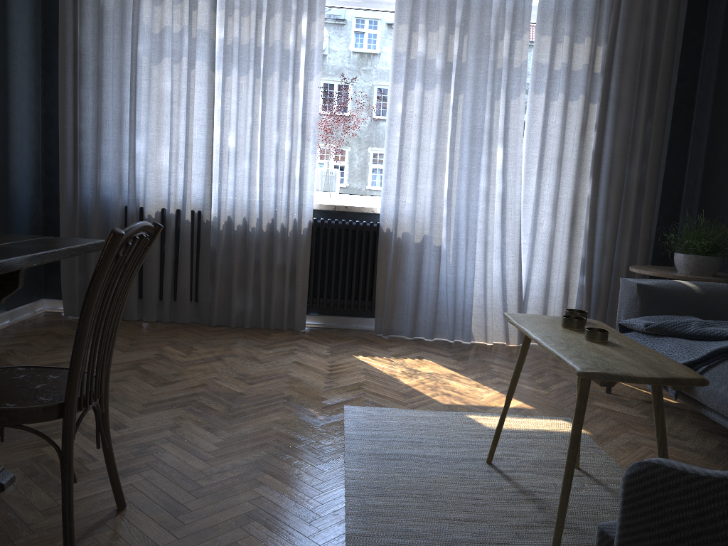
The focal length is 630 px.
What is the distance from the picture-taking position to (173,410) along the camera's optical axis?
101 inches

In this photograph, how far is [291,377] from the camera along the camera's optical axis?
3.12 meters

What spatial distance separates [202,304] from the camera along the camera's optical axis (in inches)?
162

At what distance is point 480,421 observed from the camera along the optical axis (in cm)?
265

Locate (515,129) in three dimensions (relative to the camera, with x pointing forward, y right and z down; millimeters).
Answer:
(3973, 957, -966)

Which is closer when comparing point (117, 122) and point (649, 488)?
point (649, 488)

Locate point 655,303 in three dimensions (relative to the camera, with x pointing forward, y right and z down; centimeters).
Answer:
(300, 138, 10)

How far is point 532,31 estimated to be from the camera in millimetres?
4317

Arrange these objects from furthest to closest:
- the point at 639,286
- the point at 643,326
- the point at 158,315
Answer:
1. the point at 158,315
2. the point at 639,286
3. the point at 643,326

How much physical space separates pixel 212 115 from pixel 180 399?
197cm

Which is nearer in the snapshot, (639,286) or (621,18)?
(639,286)

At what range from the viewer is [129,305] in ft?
13.4

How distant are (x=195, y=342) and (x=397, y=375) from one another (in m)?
1.22

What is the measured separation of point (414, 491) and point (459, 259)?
7.64 feet

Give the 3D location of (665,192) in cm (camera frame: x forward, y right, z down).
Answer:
(429, 205, -62)

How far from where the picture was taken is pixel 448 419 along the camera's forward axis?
2.66m

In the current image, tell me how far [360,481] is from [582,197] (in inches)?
108

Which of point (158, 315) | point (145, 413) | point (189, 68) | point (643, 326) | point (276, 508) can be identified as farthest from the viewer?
point (158, 315)

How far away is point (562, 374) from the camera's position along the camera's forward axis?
11.5 ft

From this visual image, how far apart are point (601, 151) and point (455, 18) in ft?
4.08

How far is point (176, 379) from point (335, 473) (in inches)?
47.0

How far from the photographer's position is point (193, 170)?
4.02 metres

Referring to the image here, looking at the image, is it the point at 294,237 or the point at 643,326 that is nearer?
the point at 643,326
